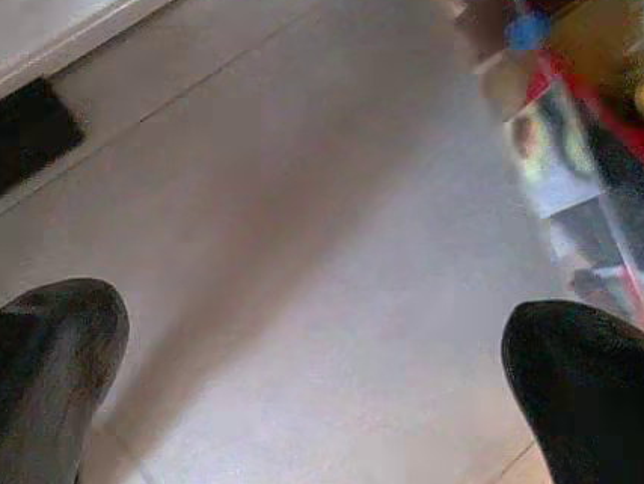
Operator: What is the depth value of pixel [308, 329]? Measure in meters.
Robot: 0.676 meters
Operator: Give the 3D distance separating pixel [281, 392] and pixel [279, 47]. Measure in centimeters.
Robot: 38.8 centimeters
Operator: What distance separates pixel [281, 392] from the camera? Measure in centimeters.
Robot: 66.4 centimeters
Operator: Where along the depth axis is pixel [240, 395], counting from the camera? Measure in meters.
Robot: 0.652 meters
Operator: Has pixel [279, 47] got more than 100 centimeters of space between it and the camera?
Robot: No
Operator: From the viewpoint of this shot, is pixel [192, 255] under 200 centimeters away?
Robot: Yes
